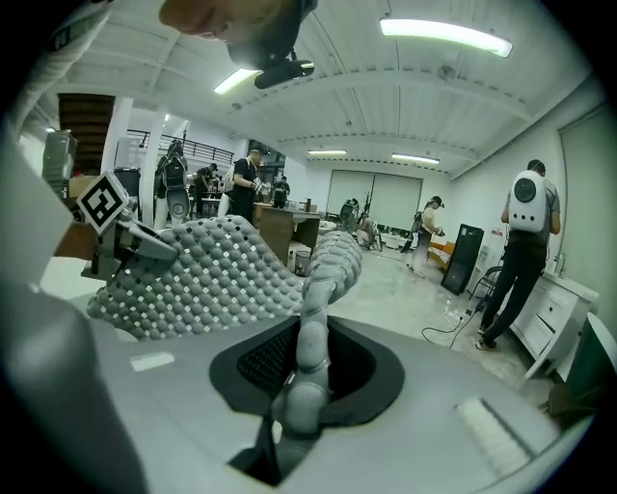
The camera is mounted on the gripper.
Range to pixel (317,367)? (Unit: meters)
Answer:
The camera is 0.07 m from pixel (317,367).
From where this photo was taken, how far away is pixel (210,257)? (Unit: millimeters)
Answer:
Roughly 257 mm.
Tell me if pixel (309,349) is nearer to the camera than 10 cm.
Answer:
Yep
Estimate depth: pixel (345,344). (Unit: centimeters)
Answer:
It's about 7 cm away.
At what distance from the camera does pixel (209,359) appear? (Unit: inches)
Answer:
2 in or so.
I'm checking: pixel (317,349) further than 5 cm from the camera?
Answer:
Yep
